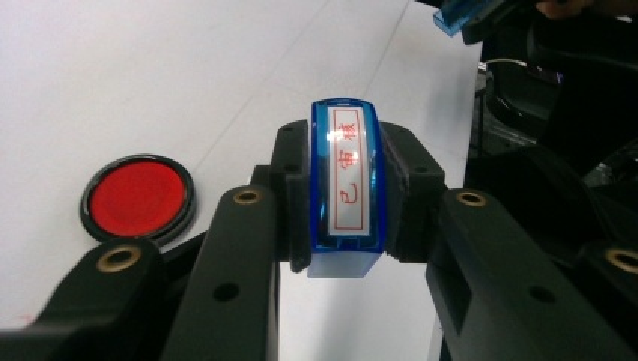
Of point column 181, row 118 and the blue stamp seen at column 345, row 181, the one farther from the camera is point column 181, row 118.
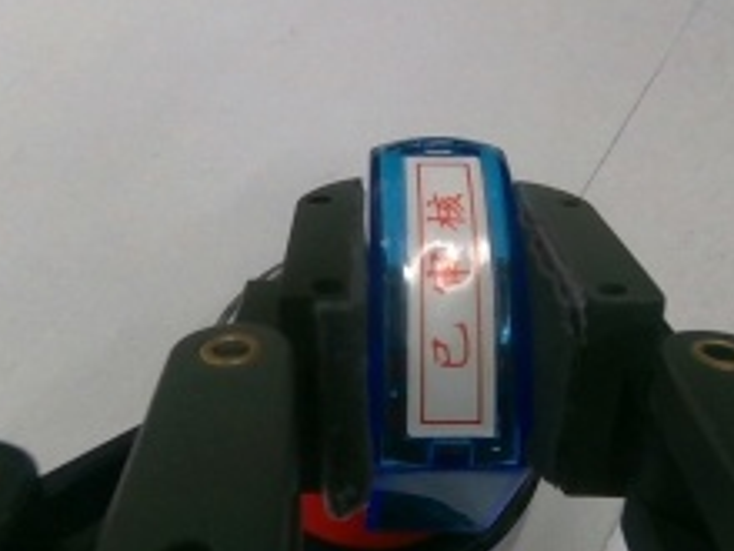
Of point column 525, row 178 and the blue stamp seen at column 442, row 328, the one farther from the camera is point column 525, row 178.
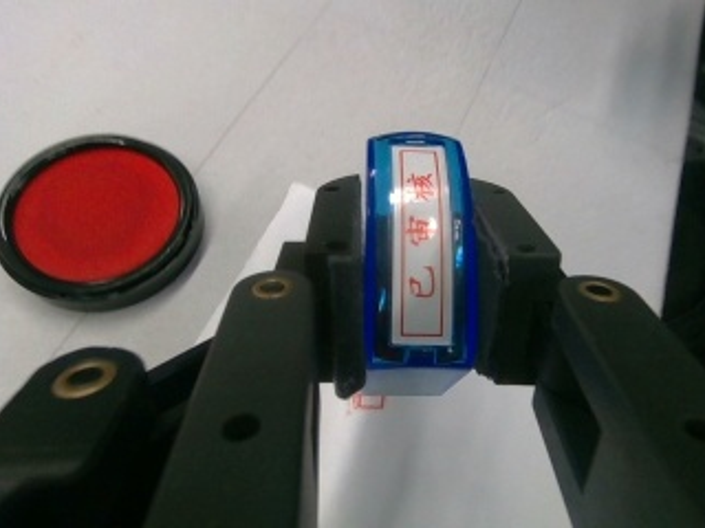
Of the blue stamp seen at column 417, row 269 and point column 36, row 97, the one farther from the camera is point column 36, row 97.
